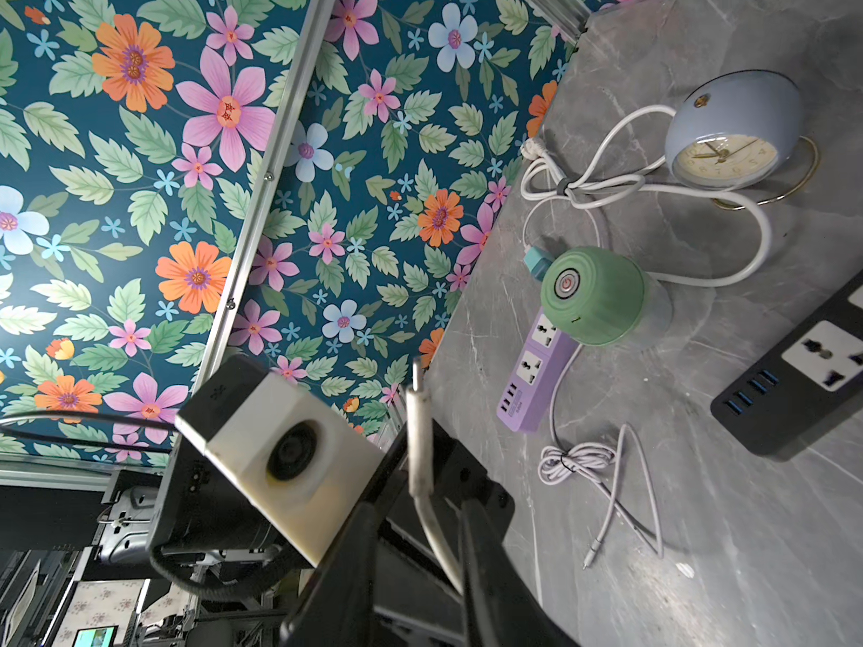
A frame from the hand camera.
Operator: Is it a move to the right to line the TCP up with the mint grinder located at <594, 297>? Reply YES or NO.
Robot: YES
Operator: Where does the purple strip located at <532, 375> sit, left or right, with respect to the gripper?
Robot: Right
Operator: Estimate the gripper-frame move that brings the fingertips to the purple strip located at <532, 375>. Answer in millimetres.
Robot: Right by 156 millimetres, down by 183 millimetres, forward by 321 millimetres
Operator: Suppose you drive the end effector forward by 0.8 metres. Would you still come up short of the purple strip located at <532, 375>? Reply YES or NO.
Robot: NO
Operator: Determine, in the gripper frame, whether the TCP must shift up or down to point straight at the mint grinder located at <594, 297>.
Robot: Down
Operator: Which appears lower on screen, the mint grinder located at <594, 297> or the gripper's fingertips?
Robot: The gripper's fingertips
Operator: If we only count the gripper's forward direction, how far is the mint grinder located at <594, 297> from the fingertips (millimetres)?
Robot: Roughly 234 millimetres
